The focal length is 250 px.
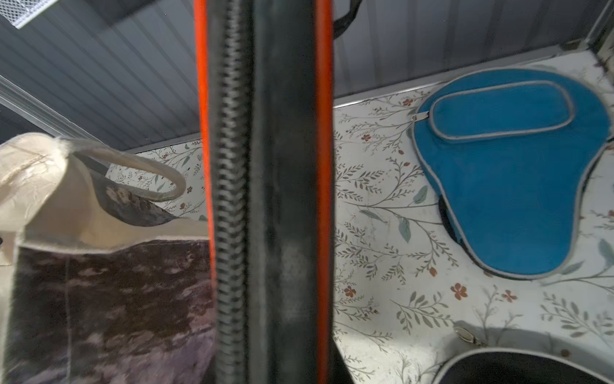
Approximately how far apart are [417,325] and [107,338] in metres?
0.313

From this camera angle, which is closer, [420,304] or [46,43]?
[420,304]

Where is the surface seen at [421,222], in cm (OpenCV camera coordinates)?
(15.5, 3.9, 35.7)

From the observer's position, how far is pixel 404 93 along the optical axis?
460 mm

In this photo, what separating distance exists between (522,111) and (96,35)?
0.702 metres

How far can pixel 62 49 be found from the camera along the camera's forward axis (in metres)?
0.458

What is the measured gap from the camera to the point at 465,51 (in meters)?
0.428

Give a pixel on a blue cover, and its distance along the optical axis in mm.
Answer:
[509,173], 311 mm

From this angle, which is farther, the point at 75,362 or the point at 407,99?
the point at 407,99

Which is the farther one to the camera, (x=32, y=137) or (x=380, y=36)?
(x=380, y=36)

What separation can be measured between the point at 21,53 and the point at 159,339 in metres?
0.708

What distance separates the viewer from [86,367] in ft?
0.415

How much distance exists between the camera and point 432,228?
1.145 feet

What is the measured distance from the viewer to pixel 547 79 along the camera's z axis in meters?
0.347

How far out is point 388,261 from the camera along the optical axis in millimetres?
349

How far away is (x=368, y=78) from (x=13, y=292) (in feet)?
1.687

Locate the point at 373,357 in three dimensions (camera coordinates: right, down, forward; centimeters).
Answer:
(7.9, 18.9, 31.0)

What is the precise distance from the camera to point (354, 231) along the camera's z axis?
0.381 meters
